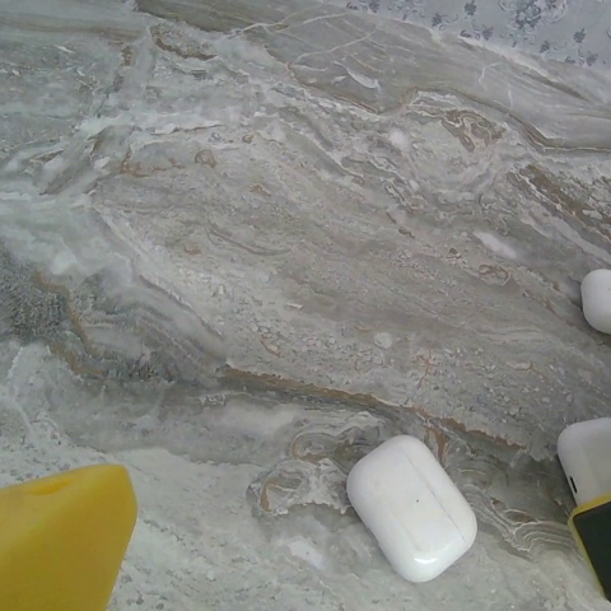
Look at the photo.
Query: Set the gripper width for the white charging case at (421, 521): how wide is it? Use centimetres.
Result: I'd estimate 5.8 cm.
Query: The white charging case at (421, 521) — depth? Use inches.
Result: About 8.6 in.
